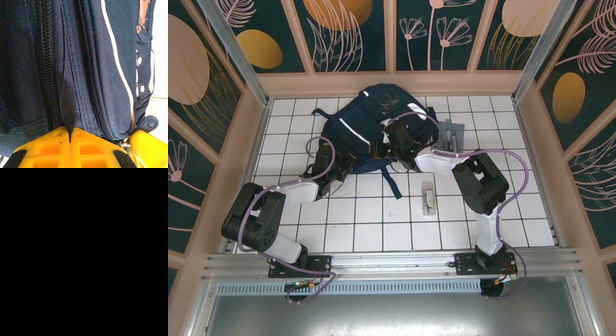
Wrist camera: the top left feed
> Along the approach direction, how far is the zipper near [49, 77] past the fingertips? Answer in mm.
Around 10 mm forward.
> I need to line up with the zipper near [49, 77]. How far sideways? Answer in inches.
Around 0.5 in left.
